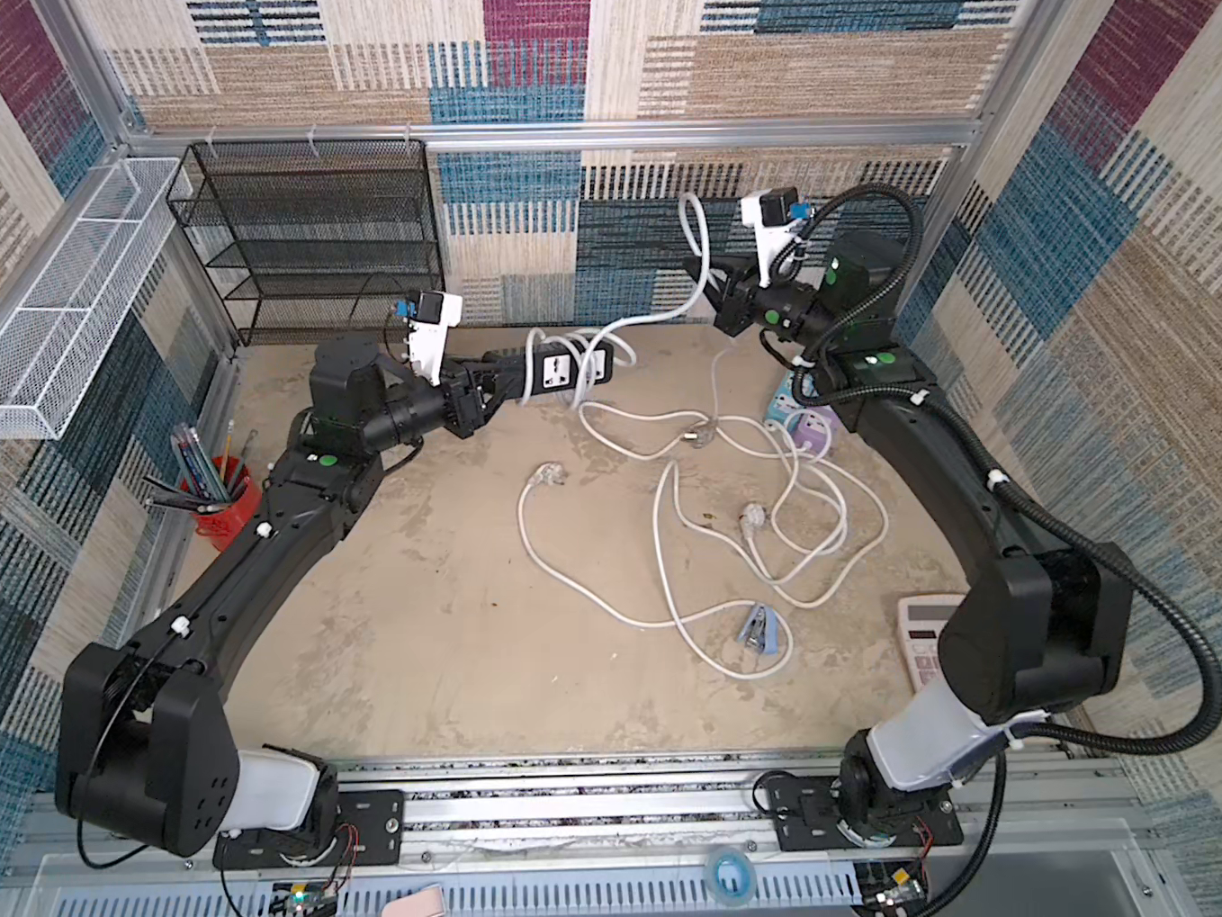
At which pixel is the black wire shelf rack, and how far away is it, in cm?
(273, 219), 108.3 cm
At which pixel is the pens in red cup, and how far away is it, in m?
(205, 489), 0.919 m
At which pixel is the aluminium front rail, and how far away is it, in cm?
(532, 835), 75.2 cm
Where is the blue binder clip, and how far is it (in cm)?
(761, 630), 86.5 cm
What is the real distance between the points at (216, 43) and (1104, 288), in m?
1.10
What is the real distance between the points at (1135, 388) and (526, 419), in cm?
76.3
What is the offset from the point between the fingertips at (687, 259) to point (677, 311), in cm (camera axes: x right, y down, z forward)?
-2.4, 6.7, -6.0
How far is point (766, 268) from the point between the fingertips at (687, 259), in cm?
11.1
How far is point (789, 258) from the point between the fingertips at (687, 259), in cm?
12.7
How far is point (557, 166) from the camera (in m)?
1.02
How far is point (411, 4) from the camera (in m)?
0.83
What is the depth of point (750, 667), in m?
0.86
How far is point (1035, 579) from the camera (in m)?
0.45
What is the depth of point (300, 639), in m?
0.89
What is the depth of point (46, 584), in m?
0.80
